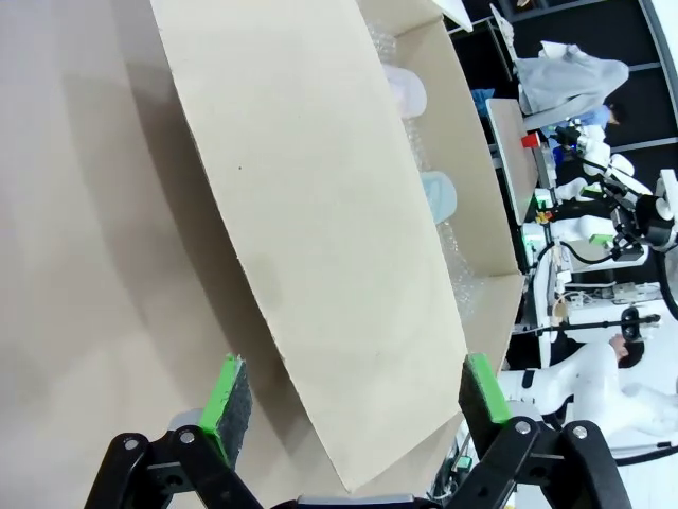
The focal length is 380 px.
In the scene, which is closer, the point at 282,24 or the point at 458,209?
the point at 282,24

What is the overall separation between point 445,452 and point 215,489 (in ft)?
1.546

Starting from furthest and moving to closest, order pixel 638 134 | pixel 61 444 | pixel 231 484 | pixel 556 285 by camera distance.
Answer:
pixel 638 134, pixel 556 285, pixel 61 444, pixel 231 484

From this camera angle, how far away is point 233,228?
0.185 meters

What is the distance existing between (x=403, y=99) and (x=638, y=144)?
4288 mm

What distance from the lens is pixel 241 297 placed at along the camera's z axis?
0.245 m

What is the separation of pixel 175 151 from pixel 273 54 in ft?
0.274

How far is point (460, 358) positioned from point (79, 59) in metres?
0.320

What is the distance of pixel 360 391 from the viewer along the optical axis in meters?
0.227

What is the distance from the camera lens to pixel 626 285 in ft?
12.838

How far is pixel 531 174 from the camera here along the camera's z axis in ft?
7.734

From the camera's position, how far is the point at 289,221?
200mm

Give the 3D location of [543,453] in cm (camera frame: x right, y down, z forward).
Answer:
(5.6, 5.2, 8.5)

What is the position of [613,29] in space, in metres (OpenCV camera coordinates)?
(2.866, -2.403, 2.705)

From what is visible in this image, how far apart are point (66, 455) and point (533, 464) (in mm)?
200

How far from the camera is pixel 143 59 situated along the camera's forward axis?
7.79 inches

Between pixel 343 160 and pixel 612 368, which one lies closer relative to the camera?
pixel 343 160

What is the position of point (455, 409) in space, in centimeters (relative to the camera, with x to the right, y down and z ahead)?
(8.9, 11.4, 26.9)

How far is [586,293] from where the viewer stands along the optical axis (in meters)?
4.231

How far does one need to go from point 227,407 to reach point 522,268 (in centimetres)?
201.7

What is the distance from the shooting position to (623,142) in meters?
3.226

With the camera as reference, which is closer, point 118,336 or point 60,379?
point 60,379

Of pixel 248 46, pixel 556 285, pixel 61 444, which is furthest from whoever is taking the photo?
pixel 556 285
